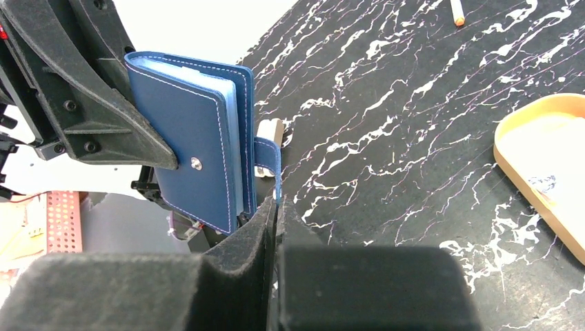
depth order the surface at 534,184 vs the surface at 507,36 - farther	surface at 507,36
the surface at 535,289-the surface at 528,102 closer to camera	surface at 535,289
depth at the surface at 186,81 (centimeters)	14.5
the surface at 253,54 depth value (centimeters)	66.3
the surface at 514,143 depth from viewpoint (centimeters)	34.7
